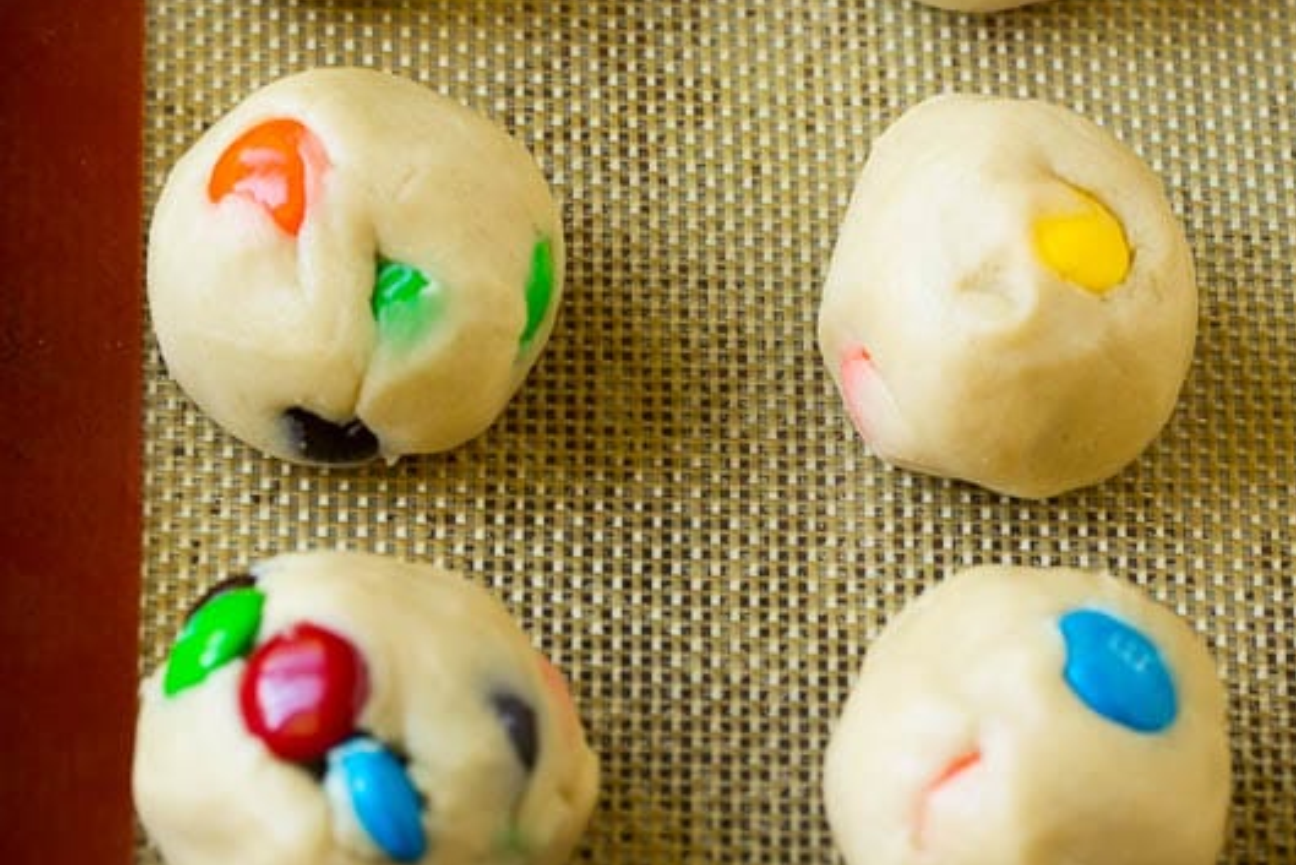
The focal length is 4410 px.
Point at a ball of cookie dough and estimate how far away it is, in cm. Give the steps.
Location: (358, 760)
Endpoints: (138, 736), (594, 787)
Size in the image = √((594 - 138)² + (787 - 736)²) = 459 px
Physical size ≈ 4.1 cm
Distance from the camera = focal length · physical size / size in the image = 4410 · 4.1 / 459 = 39.4 cm
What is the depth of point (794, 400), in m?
0.433
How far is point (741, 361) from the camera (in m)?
0.434
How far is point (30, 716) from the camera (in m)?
0.413
